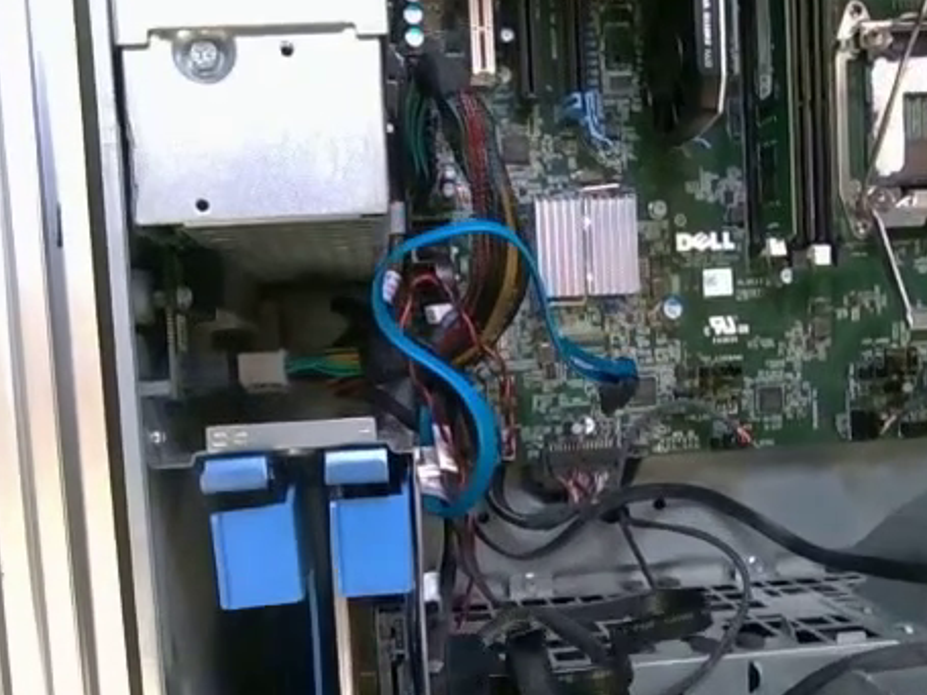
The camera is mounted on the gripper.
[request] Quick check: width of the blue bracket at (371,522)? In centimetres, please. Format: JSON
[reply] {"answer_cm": 2.1}
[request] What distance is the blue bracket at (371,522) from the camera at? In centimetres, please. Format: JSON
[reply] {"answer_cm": 21.0}
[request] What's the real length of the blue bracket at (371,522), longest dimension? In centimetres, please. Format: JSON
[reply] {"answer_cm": 3.9}
